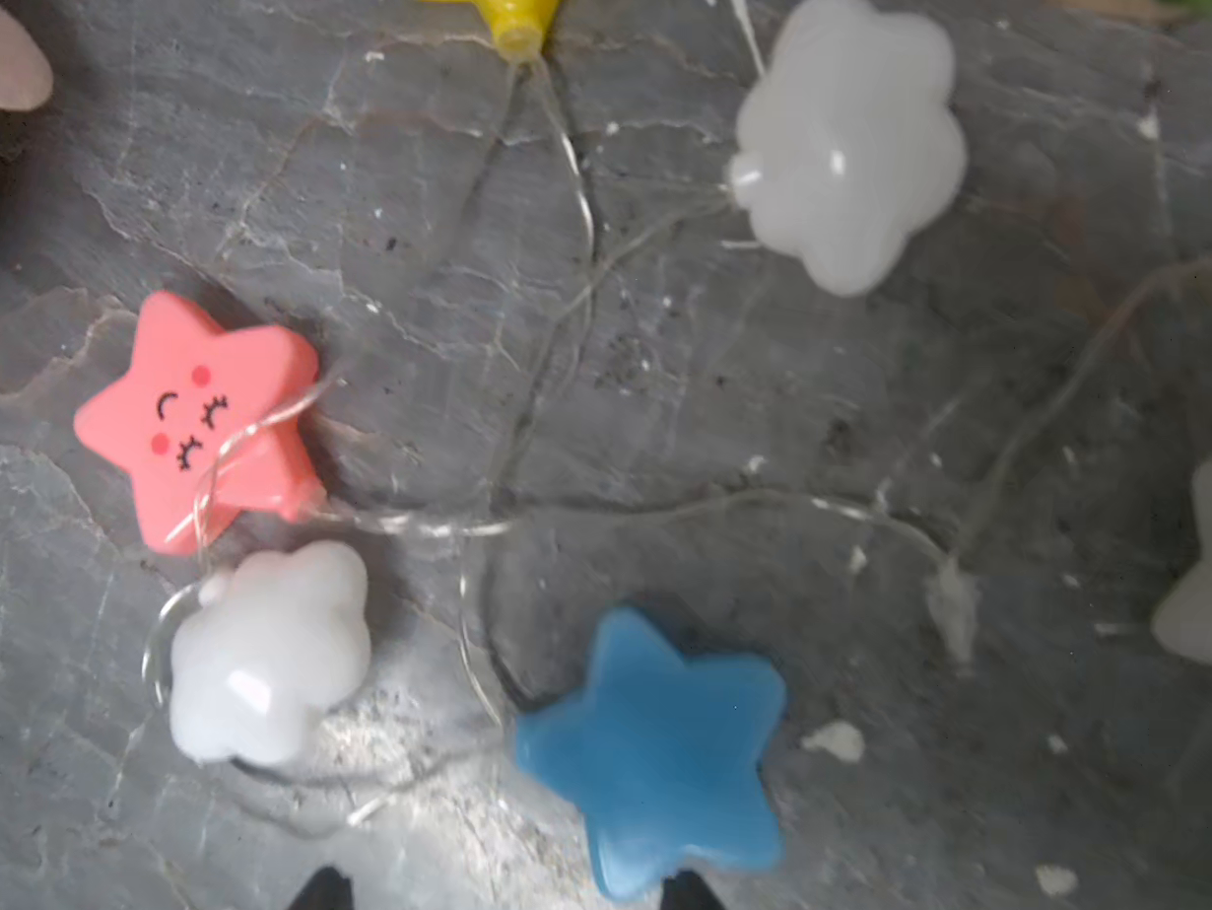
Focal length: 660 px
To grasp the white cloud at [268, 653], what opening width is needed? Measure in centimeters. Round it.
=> It's about 4 centimeters across.
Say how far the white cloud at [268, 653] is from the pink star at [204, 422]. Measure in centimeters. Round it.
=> About 5 centimeters apart.
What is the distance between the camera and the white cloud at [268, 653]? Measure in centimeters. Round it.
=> I'd estimate 14 centimeters.
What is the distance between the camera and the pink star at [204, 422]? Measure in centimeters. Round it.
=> 15 centimeters.
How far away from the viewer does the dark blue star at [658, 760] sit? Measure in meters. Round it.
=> Its depth is about 0.14 meters.
